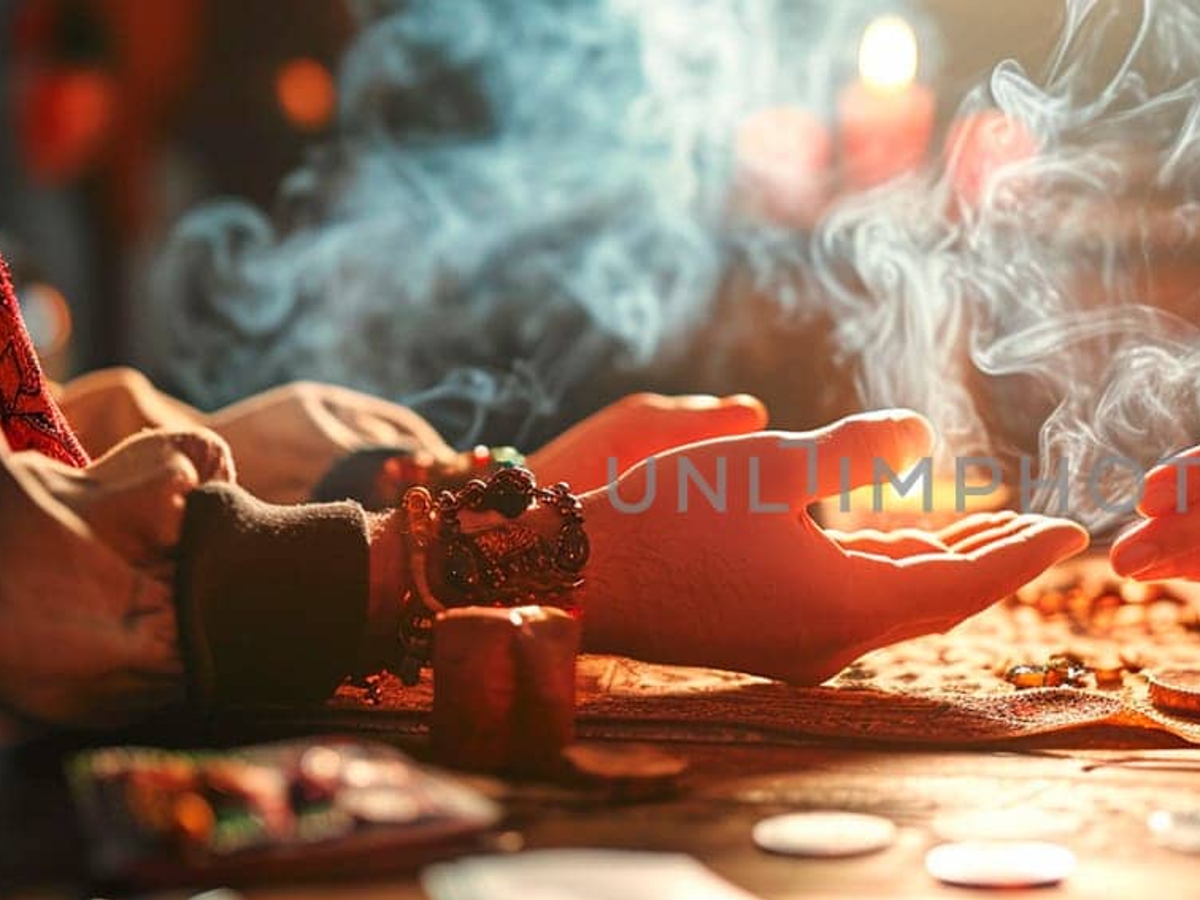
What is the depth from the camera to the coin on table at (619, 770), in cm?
117.4
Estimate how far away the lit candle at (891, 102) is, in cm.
291.8
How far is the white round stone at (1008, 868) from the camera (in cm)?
110.8
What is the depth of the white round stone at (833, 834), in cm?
113.2
